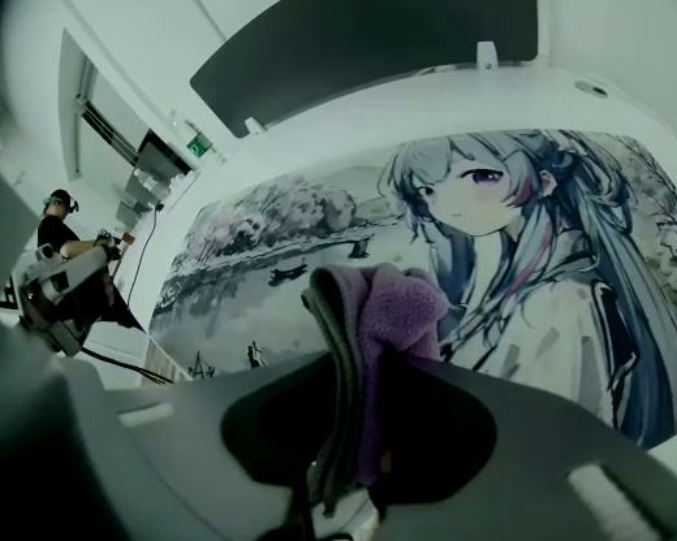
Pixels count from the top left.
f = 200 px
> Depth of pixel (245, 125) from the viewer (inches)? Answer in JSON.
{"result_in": 18.6}
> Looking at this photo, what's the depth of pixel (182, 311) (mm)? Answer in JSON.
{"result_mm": 264}
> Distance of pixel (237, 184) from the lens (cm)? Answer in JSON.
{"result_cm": 37.0}
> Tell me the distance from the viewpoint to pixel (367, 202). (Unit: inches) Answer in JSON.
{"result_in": 7.1}
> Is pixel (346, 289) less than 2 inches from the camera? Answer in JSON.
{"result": false}
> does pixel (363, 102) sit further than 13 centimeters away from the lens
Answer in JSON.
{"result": true}
